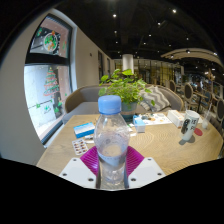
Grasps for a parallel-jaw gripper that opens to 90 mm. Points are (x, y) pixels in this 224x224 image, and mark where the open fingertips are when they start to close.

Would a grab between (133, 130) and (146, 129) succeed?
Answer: Yes

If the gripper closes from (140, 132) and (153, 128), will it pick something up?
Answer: No

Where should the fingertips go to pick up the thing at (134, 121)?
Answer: [[132, 129], [147, 128]]

